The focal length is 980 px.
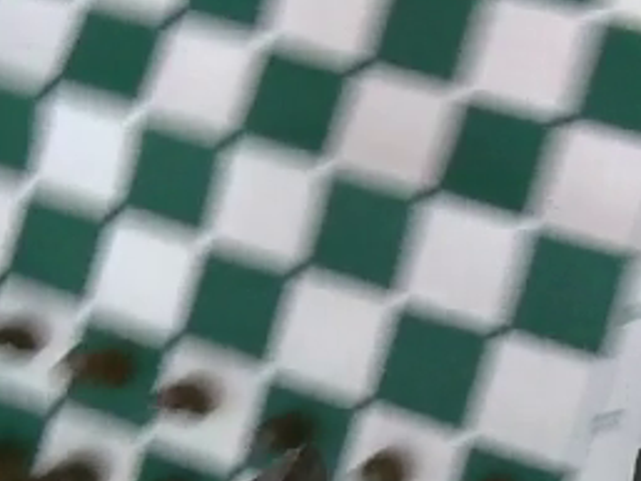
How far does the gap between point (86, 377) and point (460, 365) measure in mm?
139

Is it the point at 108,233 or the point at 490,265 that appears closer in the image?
the point at 490,265

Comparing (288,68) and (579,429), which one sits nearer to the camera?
(579,429)

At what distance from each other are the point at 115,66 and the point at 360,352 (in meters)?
0.14

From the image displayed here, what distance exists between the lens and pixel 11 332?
1.263ft

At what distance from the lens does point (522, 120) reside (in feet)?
1.07

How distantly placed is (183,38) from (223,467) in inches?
6.08

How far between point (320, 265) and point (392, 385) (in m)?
0.05

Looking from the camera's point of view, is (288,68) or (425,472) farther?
(288,68)

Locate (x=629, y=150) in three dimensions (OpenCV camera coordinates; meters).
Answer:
(0.101, -0.030, 0.313)

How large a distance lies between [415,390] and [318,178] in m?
0.08

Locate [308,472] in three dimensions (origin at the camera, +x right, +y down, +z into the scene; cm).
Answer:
(-0.2, 3.1, 13.1)

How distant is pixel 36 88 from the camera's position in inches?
15.49

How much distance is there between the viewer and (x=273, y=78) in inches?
14.19

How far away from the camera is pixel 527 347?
317 mm

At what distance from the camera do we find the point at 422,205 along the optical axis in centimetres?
33.6

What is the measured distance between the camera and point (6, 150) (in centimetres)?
39.5

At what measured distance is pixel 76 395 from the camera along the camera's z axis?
0.37m

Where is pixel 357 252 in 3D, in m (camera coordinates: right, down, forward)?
(0.014, 0.005, 0.342)

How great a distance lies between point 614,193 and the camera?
0.31 m

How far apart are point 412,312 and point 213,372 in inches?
2.97
